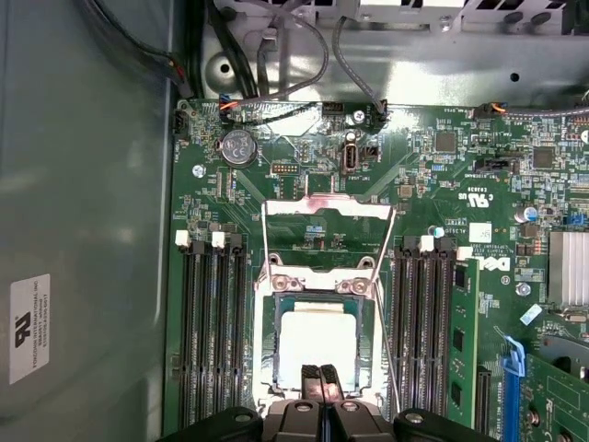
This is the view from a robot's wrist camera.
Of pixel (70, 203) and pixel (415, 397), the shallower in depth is pixel (70, 203).
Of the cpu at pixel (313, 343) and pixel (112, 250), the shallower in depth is pixel (112, 250).
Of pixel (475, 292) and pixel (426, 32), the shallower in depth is pixel (475, 292).
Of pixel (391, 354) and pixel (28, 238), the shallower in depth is pixel (28, 238).
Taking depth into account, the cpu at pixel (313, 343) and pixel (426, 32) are 204 mm apart.
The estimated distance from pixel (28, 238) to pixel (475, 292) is 188 mm.
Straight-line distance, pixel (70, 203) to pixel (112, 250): 36 mm.
